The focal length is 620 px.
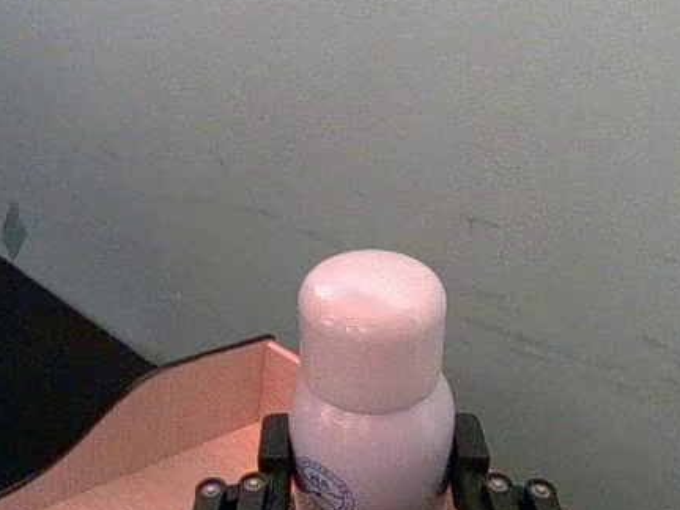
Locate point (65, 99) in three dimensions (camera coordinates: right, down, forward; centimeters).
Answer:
(-28.8, -16.3, 64.5)

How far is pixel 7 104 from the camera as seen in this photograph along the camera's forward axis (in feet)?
2.427

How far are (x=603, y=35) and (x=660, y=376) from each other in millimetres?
169

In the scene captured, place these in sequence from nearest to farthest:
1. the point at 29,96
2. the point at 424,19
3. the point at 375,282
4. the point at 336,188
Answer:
the point at 375,282, the point at 424,19, the point at 336,188, the point at 29,96

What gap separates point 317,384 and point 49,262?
0.683m

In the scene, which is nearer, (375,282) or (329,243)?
(375,282)

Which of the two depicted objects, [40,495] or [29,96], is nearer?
[40,495]

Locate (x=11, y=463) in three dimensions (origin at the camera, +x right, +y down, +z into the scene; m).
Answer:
(-0.233, 0.148, 0.441)

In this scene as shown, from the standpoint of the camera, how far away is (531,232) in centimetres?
33.5

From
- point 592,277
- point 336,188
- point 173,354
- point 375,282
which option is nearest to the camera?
point 375,282

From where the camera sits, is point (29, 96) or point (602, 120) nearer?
point (602, 120)

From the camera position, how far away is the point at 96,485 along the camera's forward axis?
30.6 cm

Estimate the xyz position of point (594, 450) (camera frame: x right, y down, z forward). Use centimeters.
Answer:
(13.6, 10.5, 33.3)

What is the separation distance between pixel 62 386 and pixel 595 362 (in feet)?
1.440

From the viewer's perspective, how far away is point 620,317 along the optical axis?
12.26 inches

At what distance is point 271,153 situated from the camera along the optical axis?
456mm

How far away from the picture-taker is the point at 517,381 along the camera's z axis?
1.169ft

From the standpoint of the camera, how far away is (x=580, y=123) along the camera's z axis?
308mm

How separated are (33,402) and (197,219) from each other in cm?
20.2

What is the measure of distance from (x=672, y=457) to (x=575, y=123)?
173 millimetres

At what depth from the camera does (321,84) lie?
413 millimetres

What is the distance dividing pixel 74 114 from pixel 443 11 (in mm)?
444

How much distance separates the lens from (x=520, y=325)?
13.73 inches
